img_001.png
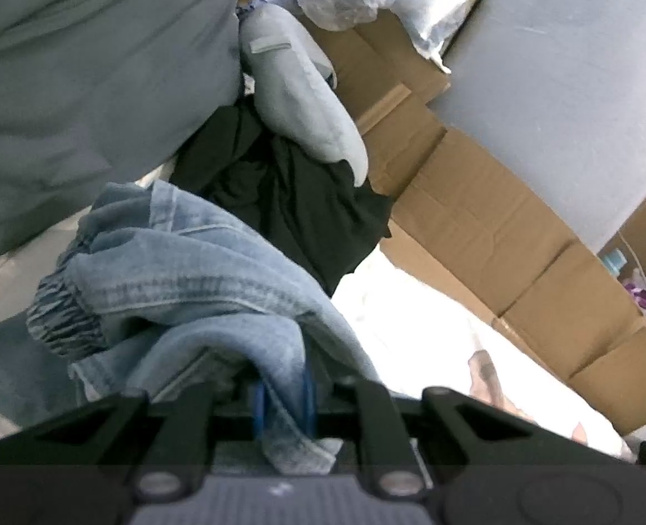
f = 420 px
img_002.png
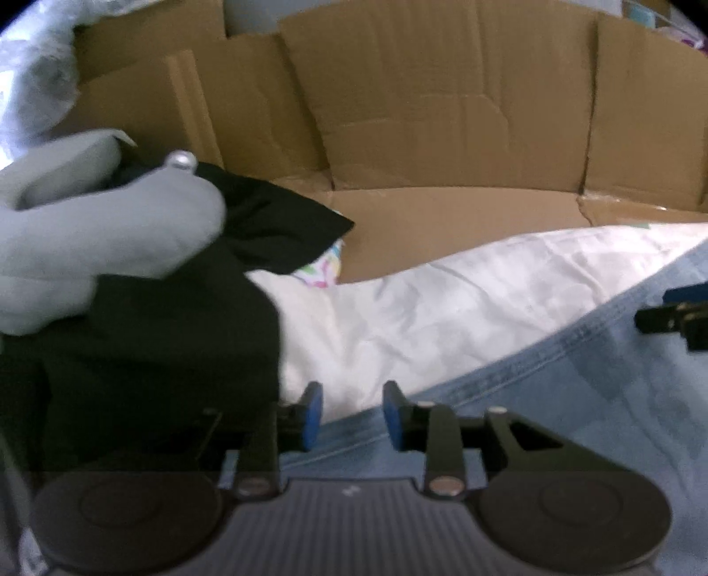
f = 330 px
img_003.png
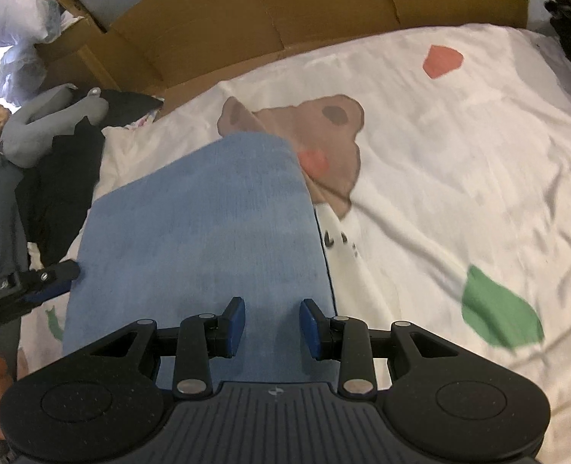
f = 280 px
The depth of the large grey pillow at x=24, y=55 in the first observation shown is 0.232m.
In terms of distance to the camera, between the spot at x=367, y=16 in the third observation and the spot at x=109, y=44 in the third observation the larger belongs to the spot at x=109, y=44 in the third observation.
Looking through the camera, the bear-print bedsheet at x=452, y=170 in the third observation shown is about 0.213m away.
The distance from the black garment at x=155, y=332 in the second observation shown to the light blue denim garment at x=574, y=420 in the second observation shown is 0.230m.
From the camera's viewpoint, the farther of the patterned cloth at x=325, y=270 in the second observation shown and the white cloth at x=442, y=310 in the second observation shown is the patterned cloth.
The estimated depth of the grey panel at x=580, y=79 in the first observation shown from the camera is 0.538m.
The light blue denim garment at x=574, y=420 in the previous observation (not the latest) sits 0.140m from the camera.
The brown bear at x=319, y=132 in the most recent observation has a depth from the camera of 0.283m.
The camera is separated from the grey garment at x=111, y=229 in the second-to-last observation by 0.159m.
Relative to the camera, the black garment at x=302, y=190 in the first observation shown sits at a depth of 0.470m.
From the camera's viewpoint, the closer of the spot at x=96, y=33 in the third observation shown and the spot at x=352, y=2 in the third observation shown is the spot at x=352, y=2 in the third observation shown.
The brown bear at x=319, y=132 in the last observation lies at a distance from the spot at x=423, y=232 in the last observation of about 0.150m.
